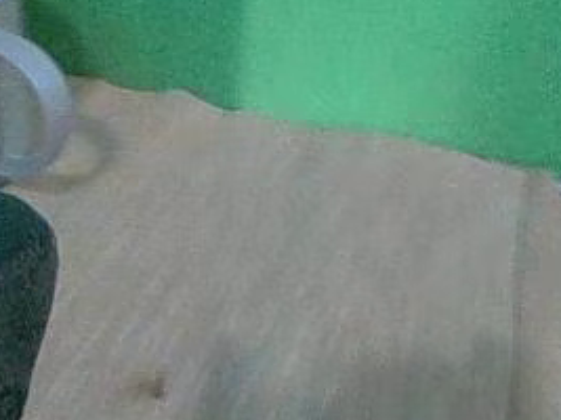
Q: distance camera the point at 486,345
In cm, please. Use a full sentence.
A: The point at 486,345 has a depth from the camera of 28.3 cm.
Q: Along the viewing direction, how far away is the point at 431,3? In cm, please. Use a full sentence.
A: In this image, the depth of the point at 431,3 is roughly 31.0 cm.
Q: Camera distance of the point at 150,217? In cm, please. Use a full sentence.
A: The distance from the camera to the point at 150,217 is 31.8 cm.
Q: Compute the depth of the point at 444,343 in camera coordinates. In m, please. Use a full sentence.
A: The depth of the point at 444,343 is 0.283 m.
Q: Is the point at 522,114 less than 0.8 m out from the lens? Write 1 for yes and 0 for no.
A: 1
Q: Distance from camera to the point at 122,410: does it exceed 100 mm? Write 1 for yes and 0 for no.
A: 1
